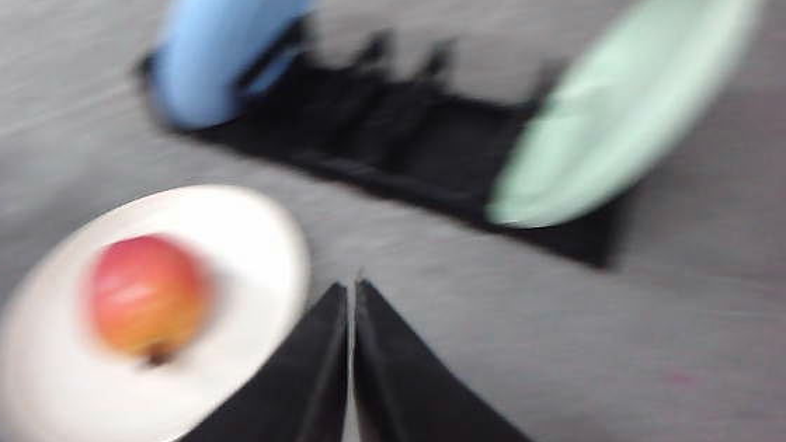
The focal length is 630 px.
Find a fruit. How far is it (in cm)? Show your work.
Position in the image: (148, 282)
Edges: (91, 269), (200, 324)
Apparent size = sqrt((200 - 91)^2 + (324 - 269)^2) = 122 px
Actual size: about 7.5 cm
Distance from the camera = focal length * actual size / apparent size = 630 * 7.5 / 122 = 38.7 cm
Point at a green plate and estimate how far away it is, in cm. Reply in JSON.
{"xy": [615, 139], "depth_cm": 30.7}
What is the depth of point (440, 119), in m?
0.529
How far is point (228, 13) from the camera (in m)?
0.449
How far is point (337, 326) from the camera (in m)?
0.103
